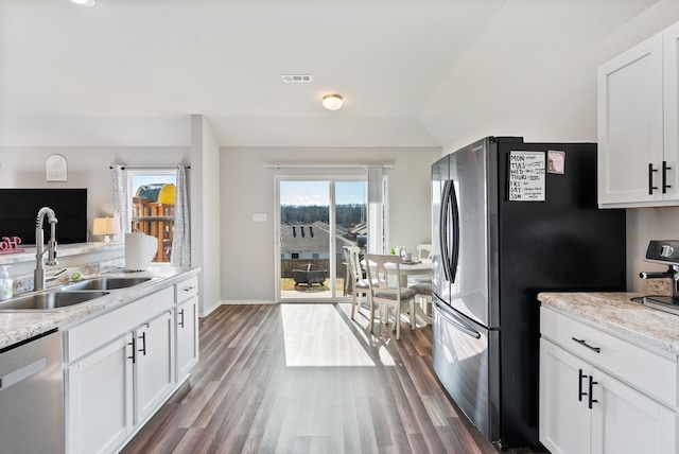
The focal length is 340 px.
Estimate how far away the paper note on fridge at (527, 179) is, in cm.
185.4
